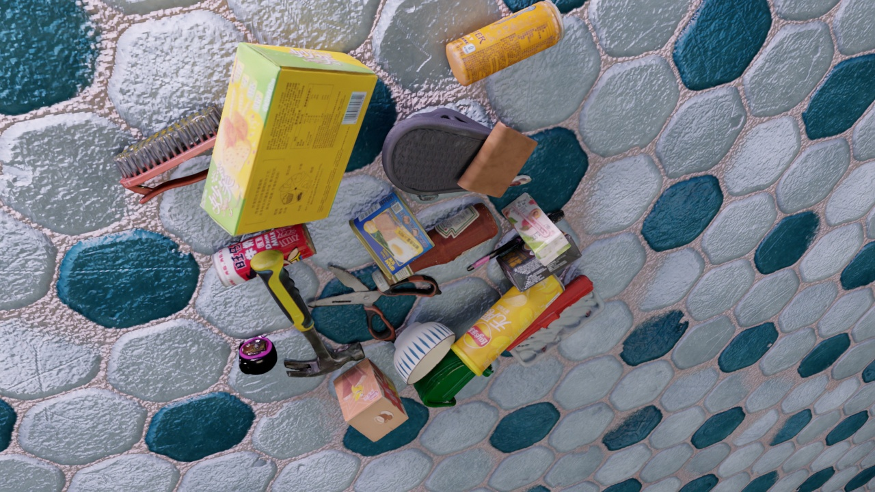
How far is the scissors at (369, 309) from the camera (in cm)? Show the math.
Edges: (308, 306), (440, 290)
True size across the line of sight: about 21.4 cm
Size in the image = sqrt((440 - 308)^2 + (306 - 290)^2) = 133 px
Focal length: about 630 px
Distance = focal length * true size / size in the image = 630 * 21.4 / 133 = 101.4 cm
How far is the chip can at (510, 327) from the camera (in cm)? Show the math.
Edges: (464, 364), (553, 275)
True size across the line of sight: about 21.5 cm
Size in the image = sqrt((553 - 464)^2 + (364 - 275)^2) = 126 px
Distance = focal length * true size / size in the image = 630 * 21.5 / 126 = 107.5 cm
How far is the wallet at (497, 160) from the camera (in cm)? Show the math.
Edges: (517, 131), (476, 193)
True size across the line of sight: about 10.4 cm
Size in the image = sqrt((517 - 476)^2 + (193 - 131)^2) = 74 px
Distance = focal length * true size / size in the image = 630 * 10.4 / 74 = 88.5 cm
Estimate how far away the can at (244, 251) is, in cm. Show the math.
Edges: (217, 272), (310, 235)
True size across the line of sight: about 13.9 cm
Size in the image = sqrt((310 - 217)^2 + (272 - 235)^2) = 100 px
Distance = focal length * true size / size in the image = 630 * 13.9 / 100 = 87.6 cm
